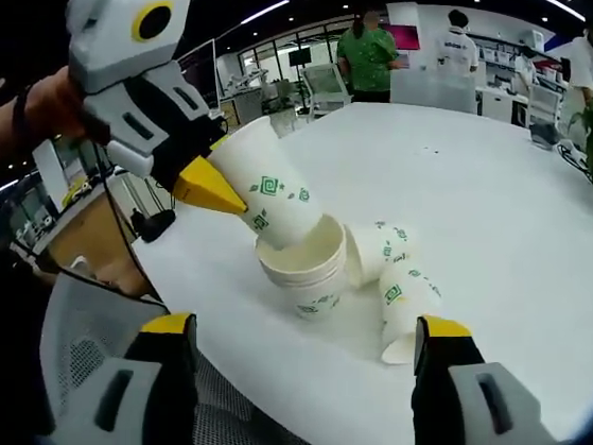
[INFO] grip width for the tilted paper cup at x=272, y=195: 1.5 inches
[INFO] sensor-to-counter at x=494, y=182 distance: 13.5 inches
[INFO] the tilted paper cup at x=272, y=195 maximum length: 3.3 inches
[INFO] further back: the tilted paper cup at x=272, y=195 or the upright cup at x=301, y=269: the upright cup
